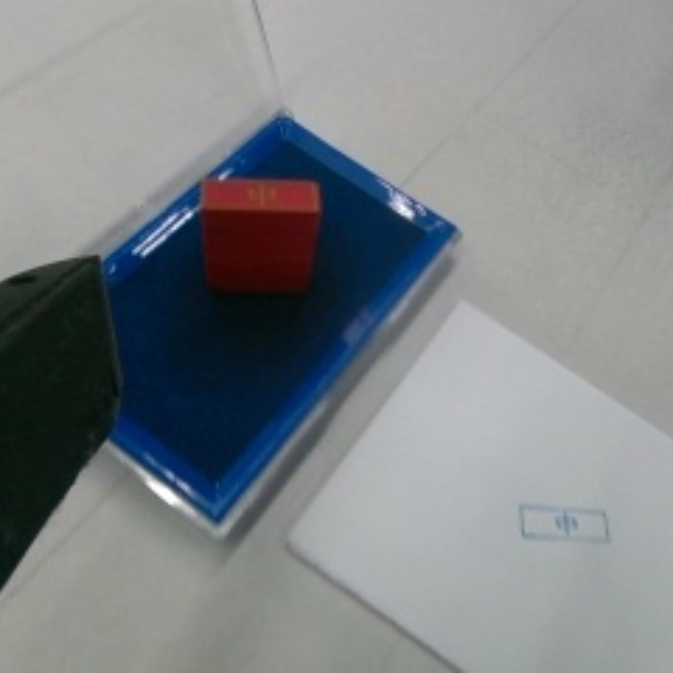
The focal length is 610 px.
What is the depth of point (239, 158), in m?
0.222
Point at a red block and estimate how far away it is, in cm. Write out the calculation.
Position in the image: (259, 214)
Endpoints: (203, 235), (315, 235)
Size in the image = 315 − 203 = 112 px
True size ≈ 3.2 cm
Depth = focal length × true size ÷ size in the image = 610 × 3.2 ÷ 112 = 17.4 cm
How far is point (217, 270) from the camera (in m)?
0.187
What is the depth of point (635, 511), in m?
0.201
